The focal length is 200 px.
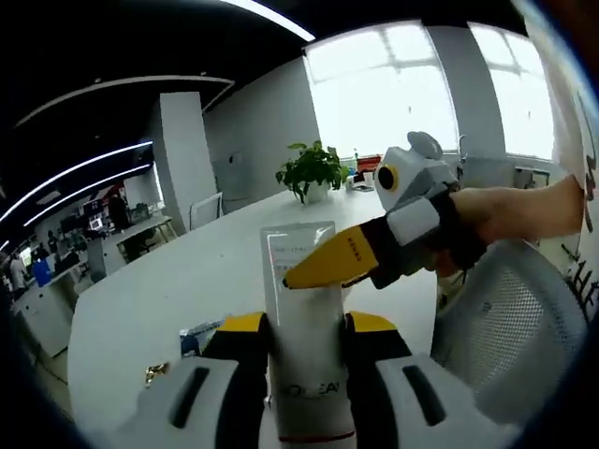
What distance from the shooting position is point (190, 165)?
98.21 inches

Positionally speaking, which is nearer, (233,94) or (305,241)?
(305,241)

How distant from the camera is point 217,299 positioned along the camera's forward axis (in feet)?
1.277

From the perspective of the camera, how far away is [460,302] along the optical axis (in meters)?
0.189

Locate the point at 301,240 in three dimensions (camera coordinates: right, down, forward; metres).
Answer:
(-0.001, 0.010, 0.112)

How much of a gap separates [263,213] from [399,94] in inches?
81.94

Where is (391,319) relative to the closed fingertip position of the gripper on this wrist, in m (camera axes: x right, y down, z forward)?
(0.139, 0.097, 0.133)

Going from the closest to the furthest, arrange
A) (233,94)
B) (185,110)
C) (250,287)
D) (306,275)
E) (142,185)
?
(306,275), (250,287), (185,110), (233,94), (142,185)

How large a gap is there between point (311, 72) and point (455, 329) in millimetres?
2973

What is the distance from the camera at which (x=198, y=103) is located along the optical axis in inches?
95.38

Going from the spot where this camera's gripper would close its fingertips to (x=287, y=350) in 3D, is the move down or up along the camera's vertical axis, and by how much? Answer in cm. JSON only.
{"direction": "down", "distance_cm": 1.9}

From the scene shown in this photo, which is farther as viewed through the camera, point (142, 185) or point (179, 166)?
point (142, 185)

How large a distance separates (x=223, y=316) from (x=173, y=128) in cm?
295.3

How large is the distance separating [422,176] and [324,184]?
0.928m

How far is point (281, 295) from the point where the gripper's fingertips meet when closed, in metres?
0.024

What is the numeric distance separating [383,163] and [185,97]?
11.069 feet

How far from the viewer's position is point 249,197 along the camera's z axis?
11.121 feet

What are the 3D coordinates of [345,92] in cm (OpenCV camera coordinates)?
(53.8, -166.5, 205.3)

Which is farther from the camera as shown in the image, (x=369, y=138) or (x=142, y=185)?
(x=142, y=185)

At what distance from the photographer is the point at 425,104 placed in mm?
1626

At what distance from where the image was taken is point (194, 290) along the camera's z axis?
435mm

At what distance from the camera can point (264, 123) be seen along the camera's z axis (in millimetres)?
2735

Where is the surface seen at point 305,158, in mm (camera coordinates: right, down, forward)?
(12, -337, 981)

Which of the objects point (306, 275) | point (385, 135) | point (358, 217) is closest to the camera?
point (306, 275)

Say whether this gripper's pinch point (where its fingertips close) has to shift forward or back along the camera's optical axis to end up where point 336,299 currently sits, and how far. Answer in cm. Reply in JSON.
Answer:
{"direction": "back", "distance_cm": 1.9}

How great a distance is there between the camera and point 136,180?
4.014 metres

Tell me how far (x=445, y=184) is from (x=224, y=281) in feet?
1.622
